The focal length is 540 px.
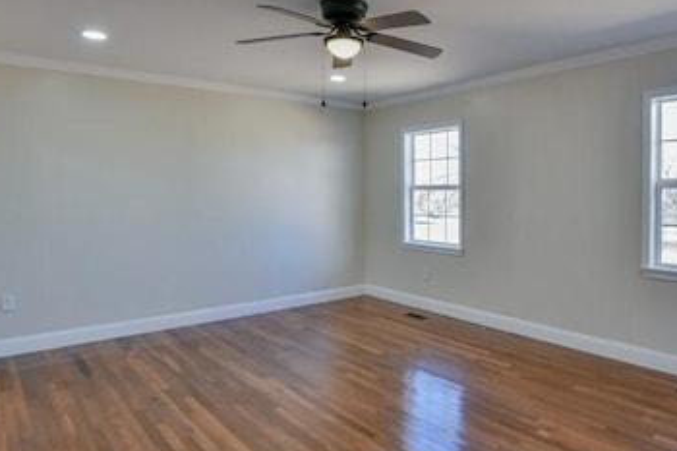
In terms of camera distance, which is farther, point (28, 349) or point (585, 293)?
point (28, 349)

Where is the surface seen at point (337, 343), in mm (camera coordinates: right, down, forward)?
(35, 1025, 4820)

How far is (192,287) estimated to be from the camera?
577 cm

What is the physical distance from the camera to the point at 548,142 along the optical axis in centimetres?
446

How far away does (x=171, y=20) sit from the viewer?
3.67 m

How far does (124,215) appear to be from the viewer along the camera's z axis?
213 inches

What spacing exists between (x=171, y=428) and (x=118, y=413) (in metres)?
0.48

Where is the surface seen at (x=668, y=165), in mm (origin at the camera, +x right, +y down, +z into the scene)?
(2467, -447, 3613)

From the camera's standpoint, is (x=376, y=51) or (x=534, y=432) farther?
(x=376, y=51)

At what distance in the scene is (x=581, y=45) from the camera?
3785 mm

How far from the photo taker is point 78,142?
5185mm

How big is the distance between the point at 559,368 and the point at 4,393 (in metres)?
3.83

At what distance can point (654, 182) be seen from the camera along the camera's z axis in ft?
12.0

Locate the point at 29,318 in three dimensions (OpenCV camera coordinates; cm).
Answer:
(-248, 76, 508)

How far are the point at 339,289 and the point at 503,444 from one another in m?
4.00

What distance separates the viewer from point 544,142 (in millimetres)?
4500

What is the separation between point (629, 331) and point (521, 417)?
144cm

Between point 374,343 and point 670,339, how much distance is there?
2.40m

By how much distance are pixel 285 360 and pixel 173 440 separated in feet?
4.39

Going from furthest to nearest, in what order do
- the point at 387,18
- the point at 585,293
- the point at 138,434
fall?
the point at 585,293 > the point at 138,434 > the point at 387,18

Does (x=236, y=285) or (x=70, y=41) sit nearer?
(x=70, y=41)

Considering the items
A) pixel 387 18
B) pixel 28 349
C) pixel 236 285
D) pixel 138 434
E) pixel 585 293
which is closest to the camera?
pixel 387 18

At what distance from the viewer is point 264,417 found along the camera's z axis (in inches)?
134
